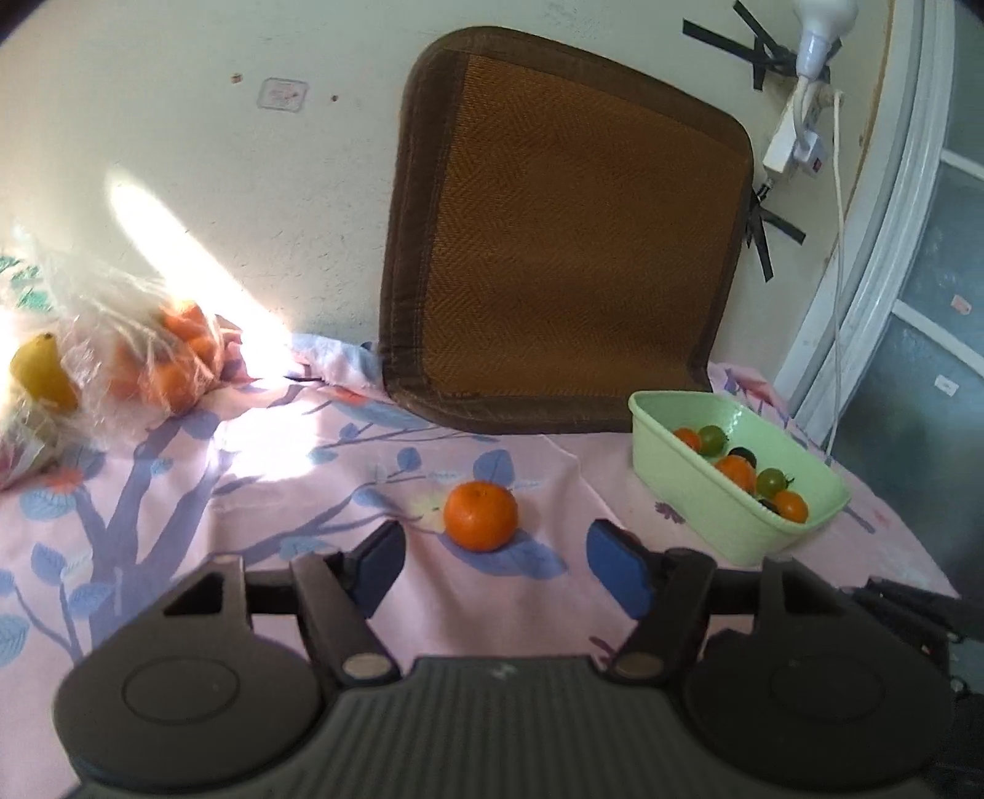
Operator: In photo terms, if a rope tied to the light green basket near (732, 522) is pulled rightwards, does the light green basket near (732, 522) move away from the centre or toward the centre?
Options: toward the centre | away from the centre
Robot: away from the centre
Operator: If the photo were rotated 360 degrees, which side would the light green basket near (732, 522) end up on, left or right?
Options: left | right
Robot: right
